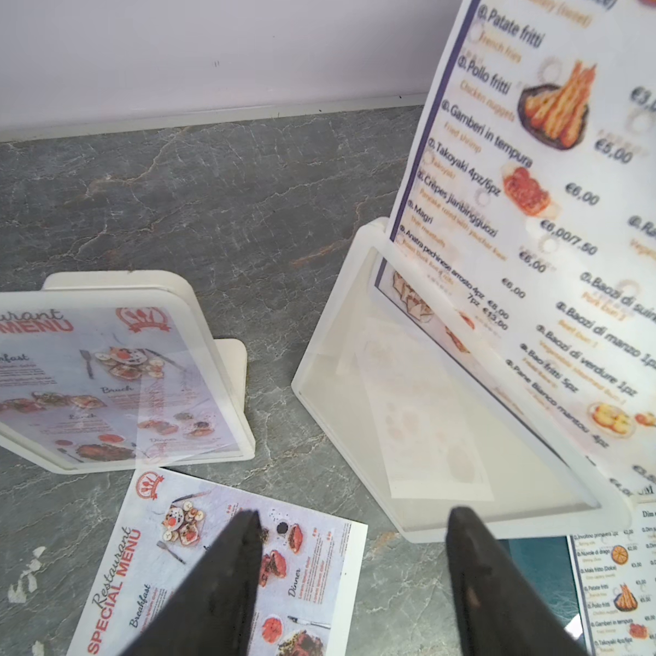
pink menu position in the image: (46,375)
